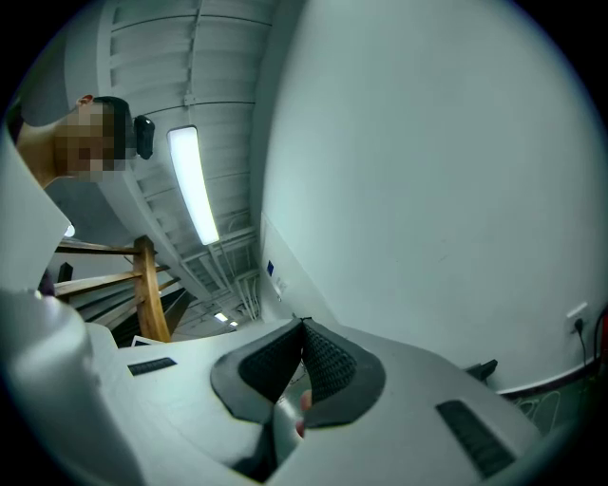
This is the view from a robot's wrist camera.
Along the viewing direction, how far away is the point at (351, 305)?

84.2 cm, roughly.

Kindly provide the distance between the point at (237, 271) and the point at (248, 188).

158.6 cm

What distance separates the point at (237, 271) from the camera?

I'd say 249.9 cm.

